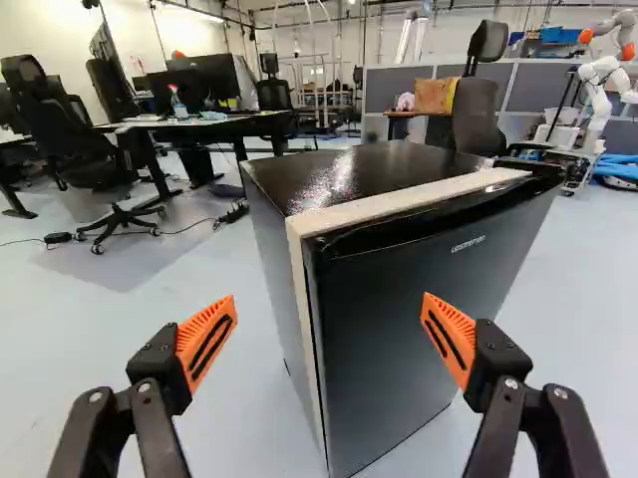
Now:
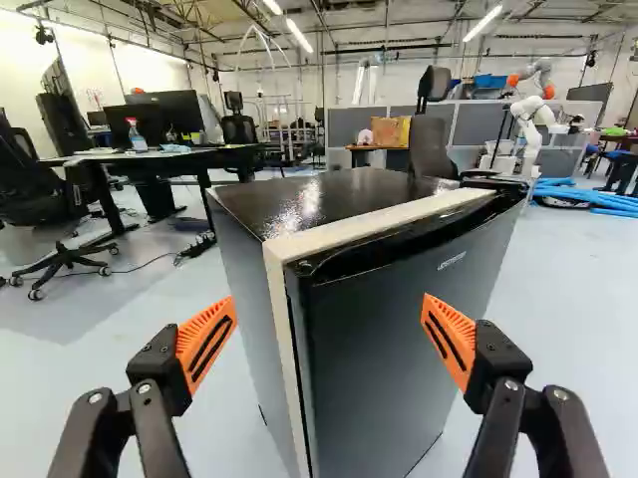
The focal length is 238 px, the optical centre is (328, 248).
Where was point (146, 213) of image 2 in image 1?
[188, 179]
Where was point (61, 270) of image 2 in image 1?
[117, 229]
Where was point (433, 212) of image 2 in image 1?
[453, 194]
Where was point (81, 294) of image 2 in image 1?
[135, 251]
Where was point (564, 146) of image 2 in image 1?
[636, 118]
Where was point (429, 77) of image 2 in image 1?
[481, 34]
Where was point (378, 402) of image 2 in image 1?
[385, 366]
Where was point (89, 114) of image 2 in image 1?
[134, 79]
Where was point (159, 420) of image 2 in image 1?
on the gripper
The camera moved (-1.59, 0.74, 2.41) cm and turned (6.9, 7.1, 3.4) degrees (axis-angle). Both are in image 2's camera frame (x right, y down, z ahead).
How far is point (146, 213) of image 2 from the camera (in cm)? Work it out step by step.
Match in image 1: (188, 179)
Lens distortion: small
With the camera's turn undone = (188, 179) rotated by (-6.9, -7.1, -3.4) degrees = (146, 214)
Shift in y = 214 − 213 = 1 px, too small to triangulate
Depth ≈ 295.5 cm
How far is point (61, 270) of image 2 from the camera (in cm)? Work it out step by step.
Match in image 1: (117, 229)
Lens distortion: too large to triangulate
Depth ≈ 175.2 cm
